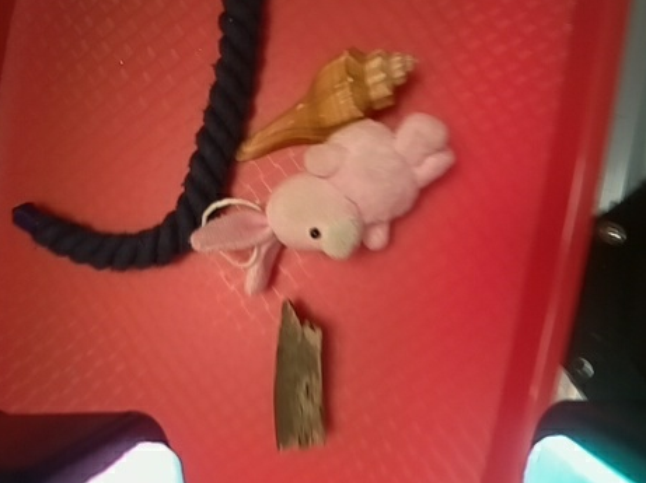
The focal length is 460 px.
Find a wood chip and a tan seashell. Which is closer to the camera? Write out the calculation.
Wood chip: at (299, 377), depth ≈ 20.5 cm
Tan seashell: at (334, 98), depth ≈ 18.2 cm
Compare the depths: 18.2 < 20.5
Answer: tan seashell
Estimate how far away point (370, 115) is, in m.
0.200
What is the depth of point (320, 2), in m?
0.202
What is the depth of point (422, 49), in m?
0.202
